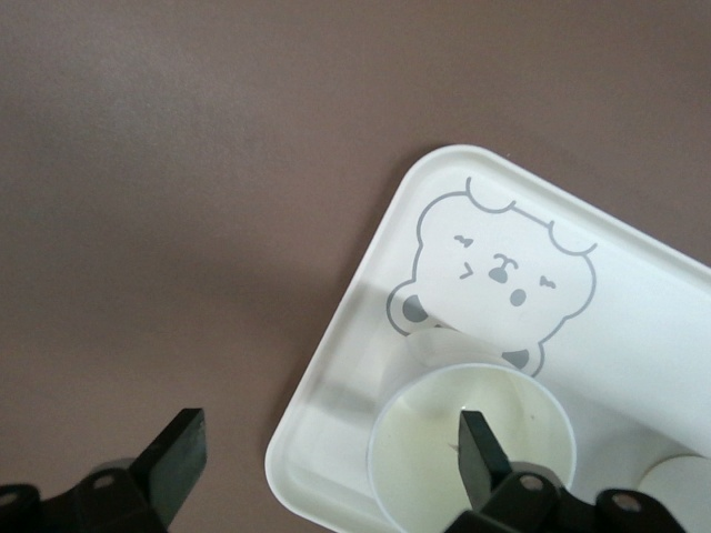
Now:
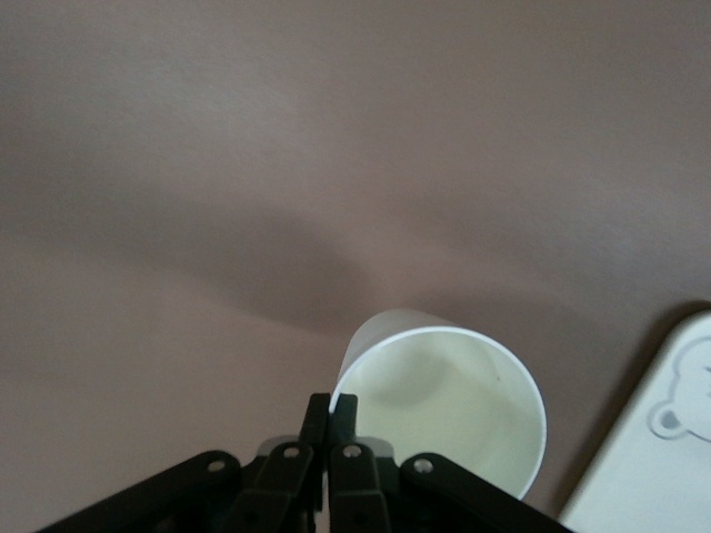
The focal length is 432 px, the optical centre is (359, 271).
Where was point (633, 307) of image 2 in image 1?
[364, 145]
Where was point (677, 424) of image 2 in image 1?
[422, 315]
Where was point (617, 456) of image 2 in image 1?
[348, 357]
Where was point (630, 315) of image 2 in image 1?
[360, 157]
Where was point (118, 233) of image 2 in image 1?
out of view
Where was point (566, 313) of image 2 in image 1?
[279, 147]
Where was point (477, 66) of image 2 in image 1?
out of view
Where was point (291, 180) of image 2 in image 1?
out of view
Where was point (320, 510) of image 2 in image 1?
on the gripper
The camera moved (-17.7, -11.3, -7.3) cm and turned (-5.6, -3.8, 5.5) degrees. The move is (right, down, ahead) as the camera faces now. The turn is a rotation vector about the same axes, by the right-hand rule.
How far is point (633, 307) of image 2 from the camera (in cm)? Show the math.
In image 1: (364, 145)
Lens distortion: small
With the camera's turn undone = (364, 145) rotated by (5.6, 3.8, -5.5) degrees = (379, 96)
Parallax in x = 379 − 633 = -254 px
Pixels from centre = 379 − 359 = 20 px
Depth = (focal length × move right − pixels from centre × move ahead) ÷ parallax = (432 × (-17.7) − 20 × (-7.3)) ÷ (-254) = (-7646.4 − (-146)) ÷ (-254) = -7500.4 ÷ (-254) = 29.5 cm
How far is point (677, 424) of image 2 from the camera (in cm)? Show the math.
In image 1: (422, 315)
Lens distortion: small
With the camera's turn undone = (422, 315) rotated by (5.6, 3.8, -5.5) degrees = (453, 265)
Parallax in x = 453 − 677 = -224 px
Pixels from centre = 453 − 359 = 94 px
Depth = (focal length × move right − pixels from centre × move ahead) ÷ parallax = (432 × (-17.7) − 94 × (-7.3)) ÷ (-224) = (-7646.4 − (-686.2)) ÷ (-224) = -6960.2 ÷ (-224) = 31.1 cm
